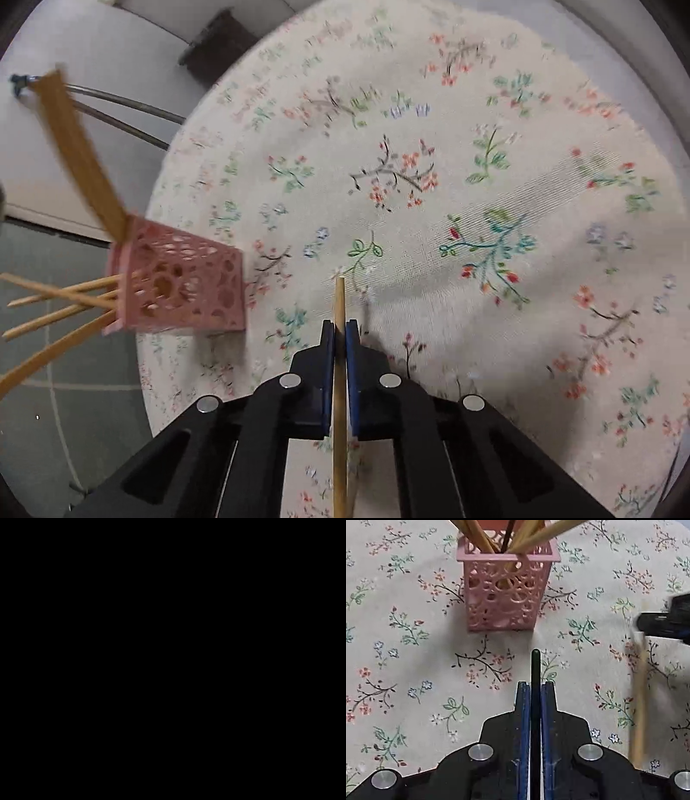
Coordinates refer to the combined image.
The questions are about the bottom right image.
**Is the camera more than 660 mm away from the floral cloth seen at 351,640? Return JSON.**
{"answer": false}

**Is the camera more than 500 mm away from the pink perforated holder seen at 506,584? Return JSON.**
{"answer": false}

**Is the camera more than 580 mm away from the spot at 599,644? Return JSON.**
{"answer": false}

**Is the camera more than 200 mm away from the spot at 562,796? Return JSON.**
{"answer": false}

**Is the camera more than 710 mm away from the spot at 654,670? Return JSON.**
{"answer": false}

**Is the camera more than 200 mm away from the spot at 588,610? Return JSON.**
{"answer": true}

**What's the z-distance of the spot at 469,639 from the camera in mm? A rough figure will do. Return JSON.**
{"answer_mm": 301}

